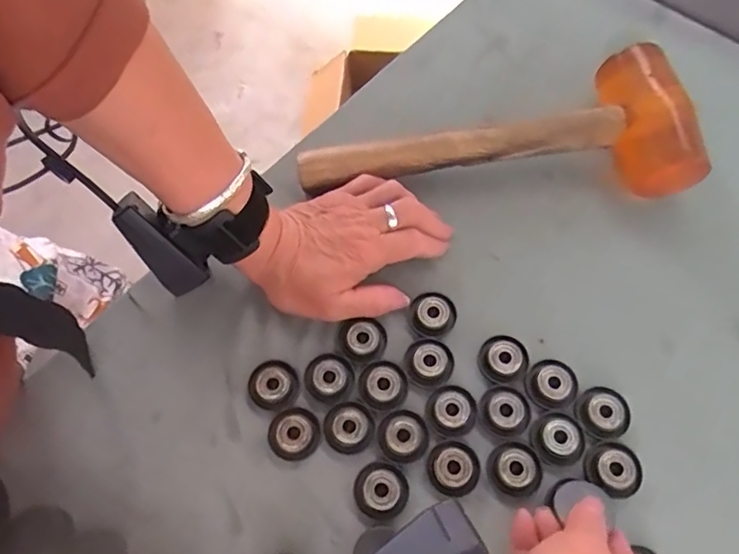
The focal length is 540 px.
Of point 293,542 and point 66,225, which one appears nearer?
point 293,542

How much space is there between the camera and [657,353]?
37.8 centimetres

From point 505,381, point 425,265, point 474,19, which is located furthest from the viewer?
point 474,19

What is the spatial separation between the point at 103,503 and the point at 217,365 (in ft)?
0.344

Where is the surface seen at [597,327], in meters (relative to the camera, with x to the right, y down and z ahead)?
(0.164, 0.036, 0.387)

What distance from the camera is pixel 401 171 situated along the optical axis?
0.399 metres

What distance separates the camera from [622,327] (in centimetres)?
38.5

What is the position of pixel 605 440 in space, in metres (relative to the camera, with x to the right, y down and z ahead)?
(0.147, 0.102, 0.335)

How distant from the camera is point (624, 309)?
1.270 ft

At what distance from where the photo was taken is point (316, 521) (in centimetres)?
31.9

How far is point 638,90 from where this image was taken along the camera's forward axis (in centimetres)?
40.0

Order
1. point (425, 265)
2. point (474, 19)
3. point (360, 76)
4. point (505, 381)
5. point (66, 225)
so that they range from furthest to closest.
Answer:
1. point (360, 76)
2. point (66, 225)
3. point (474, 19)
4. point (425, 265)
5. point (505, 381)

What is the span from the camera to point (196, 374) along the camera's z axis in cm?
35.6

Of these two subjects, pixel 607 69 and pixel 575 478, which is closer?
pixel 575 478

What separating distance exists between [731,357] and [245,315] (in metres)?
0.336

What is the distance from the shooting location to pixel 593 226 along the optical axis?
40.2 centimetres

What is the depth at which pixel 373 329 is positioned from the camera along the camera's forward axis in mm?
360

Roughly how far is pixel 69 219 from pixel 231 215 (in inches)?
14.52

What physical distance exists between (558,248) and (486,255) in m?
0.055

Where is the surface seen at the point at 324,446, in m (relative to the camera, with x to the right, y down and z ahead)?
(-0.028, 0.106, 0.337)

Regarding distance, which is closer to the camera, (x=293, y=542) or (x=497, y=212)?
(x=293, y=542)

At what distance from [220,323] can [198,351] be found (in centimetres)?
2.3

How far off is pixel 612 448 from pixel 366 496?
0.153 meters
